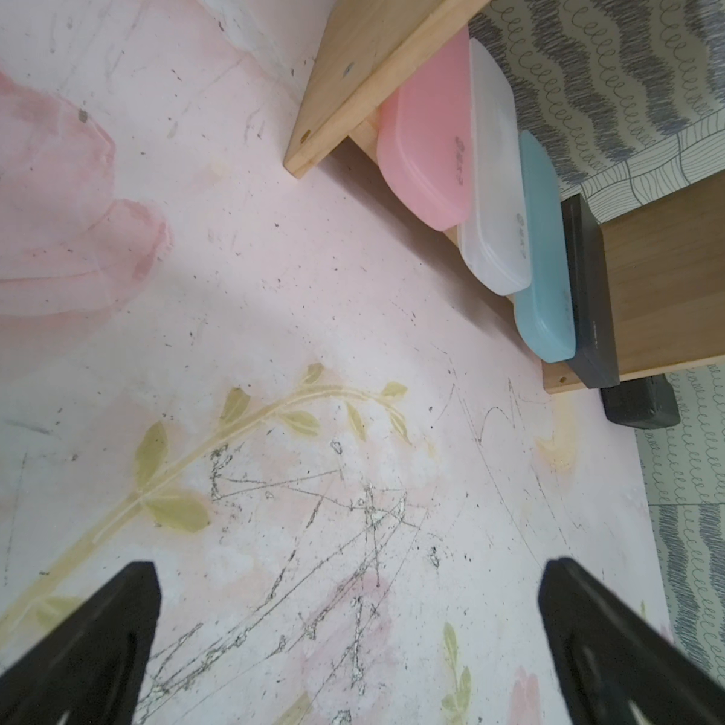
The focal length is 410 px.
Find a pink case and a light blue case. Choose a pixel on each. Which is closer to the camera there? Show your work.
Pink case: at (424, 137), depth ~ 24.2 cm
Light blue case: at (545, 318), depth ~ 31.2 cm
Comparison: 24.2 < 31.2
Closer: pink case
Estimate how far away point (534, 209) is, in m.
0.359
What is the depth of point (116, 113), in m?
0.204
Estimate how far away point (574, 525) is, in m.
0.453
